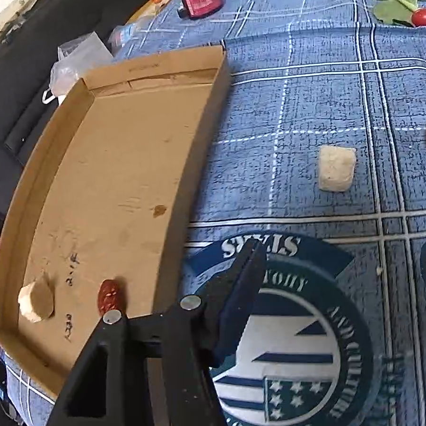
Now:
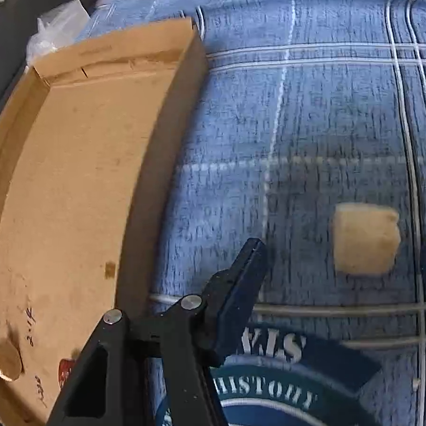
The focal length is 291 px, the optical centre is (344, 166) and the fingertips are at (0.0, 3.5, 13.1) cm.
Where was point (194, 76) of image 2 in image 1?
[224, 87]
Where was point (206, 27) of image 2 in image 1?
[227, 55]
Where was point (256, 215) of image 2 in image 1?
[268, 165]
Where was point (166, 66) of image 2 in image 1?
[201, 81]
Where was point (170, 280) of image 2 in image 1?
[206, 210]
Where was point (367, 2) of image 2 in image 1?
[342, 33]
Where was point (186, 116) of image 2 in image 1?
[218, 113]
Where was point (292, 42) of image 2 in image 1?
[290, 64]
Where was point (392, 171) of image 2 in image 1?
[357, 136]
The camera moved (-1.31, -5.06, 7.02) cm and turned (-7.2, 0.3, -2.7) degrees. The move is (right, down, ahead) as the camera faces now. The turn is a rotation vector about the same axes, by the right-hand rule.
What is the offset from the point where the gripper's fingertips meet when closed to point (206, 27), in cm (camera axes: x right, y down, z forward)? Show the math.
In image 1: (227, 55)
Lens distortion: too large to triangulate
Estimated depth: about 18.8 cm
Right of the camera: about -10.7 cm
Down from the camera: about -10.8 cm
Offset = (right, down, depth) - fingertips = (-10.7, -10.8, 18.8) - (0.0, 3.5, 13.1) = (-10.7, -14.3, 5.7) cm
If I closed now, would that point be between the fingertips? no
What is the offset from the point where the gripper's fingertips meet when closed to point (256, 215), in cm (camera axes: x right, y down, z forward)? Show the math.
In image 1: (268, 165)
Lens distortion: small
Corrected for the turn = (268, 165) rotated by (7.2, -0.3, 2.7) degrees = (267, 125)
Parallax in y = 125 - 215 = -90 px
Pixels from centre = 125 - 166 = -41 px
Depth = (focal length * move down - pixels from centre * move ahead) / parallax = (291 * (-5.06) - (-41) * 7.02) / (-90) = (-1472.46 - (-287.82)) / (-90) = -1184.64 / (-90) = 13.2 cm
Right of the camera: about -4.1 cm
Down from the camera: about 2.3 cm
Offset = (right, down, depth) - fingertips = (-4.1, 2.3, 13.2) - (0.0, 3.5, 13.1) = (-4.1, -1.2, 0.1) cm
If I closed now, would that point be between the fingertips? maybe
